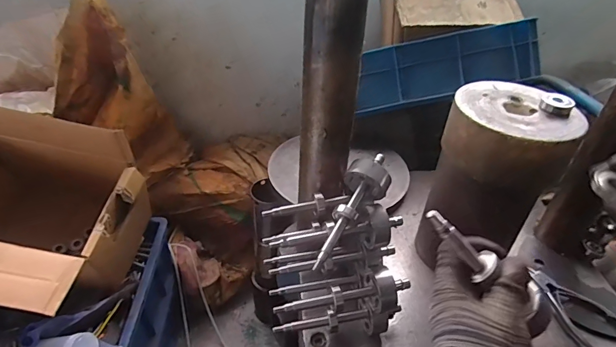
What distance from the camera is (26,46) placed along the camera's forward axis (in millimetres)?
865

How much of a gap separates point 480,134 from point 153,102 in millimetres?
794

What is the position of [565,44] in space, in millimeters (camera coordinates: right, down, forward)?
(694, -349, 1053)

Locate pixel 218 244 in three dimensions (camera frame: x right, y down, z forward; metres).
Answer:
(-0.239, 0.187, 1.037)

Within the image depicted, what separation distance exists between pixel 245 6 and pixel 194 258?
24.67 inches

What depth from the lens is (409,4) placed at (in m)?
0.78

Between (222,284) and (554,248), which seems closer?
(554,248)

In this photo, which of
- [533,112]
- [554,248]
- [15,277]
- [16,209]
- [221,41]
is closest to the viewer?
[533,112]

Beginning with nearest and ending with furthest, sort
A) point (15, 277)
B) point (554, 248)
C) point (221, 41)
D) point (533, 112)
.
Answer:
point (533, 112), point (15, 277), point (554, 248), point (221, 41)

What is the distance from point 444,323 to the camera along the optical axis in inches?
11.71

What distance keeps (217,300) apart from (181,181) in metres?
0.32

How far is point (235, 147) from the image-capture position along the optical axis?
1.11m

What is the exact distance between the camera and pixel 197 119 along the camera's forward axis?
113.2 cm

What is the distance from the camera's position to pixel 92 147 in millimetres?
693

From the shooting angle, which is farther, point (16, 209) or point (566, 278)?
point (16, 209)

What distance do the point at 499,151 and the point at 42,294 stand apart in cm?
63.7

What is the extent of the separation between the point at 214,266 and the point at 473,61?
76.9 cm

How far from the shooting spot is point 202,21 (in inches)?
38.28

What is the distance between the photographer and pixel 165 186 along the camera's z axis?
3.321 ft

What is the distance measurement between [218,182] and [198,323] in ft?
1.15

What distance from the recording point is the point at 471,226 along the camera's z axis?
0.50 metres

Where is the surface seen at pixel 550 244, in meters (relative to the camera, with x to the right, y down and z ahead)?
(0.395, 0.115, 0.637)
